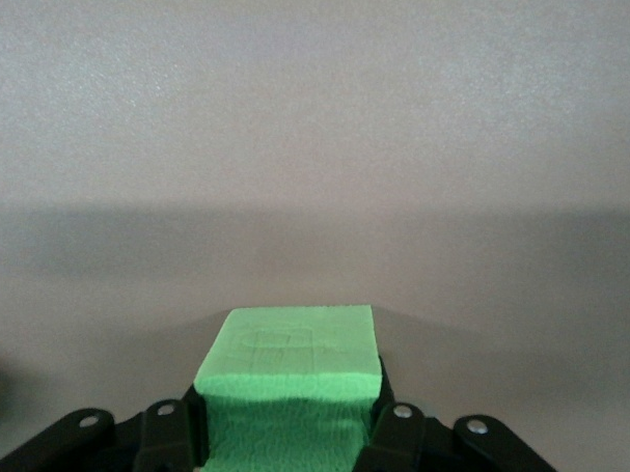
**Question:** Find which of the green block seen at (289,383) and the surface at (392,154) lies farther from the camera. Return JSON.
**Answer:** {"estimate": "surface at (392,154)"}

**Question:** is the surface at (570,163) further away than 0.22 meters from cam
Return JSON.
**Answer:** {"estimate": false}

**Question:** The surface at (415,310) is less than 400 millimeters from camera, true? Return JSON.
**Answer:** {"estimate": true}

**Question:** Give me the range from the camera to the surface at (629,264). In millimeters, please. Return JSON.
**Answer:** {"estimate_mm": 164}

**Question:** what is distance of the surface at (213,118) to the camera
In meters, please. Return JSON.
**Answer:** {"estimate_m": 0.161}

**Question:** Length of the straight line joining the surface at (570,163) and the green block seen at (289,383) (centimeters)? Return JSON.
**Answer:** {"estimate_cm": 13.7}

